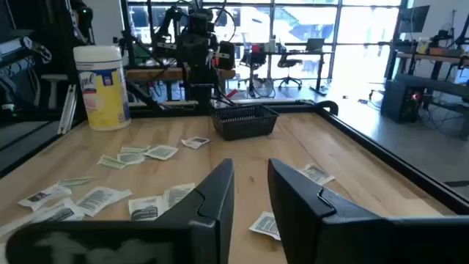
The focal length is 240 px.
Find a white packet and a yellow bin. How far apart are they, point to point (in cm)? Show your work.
White packet: at (56, 191), depth: about 38.5 cm
Yellow bin: at (98, 59), depth: about 56.5 cm
Difference in the image plane: about 27.1 cm
Depth difference = 56.5 - 38.5 = 18.0 cm
Distance = sqrt(difference in the image plane^2 + depth difference^2) = sqrt(27.1^2 + 18.0^2) = 32.5 cm
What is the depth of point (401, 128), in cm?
296.0
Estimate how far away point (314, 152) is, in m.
0.52
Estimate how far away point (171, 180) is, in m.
0.42
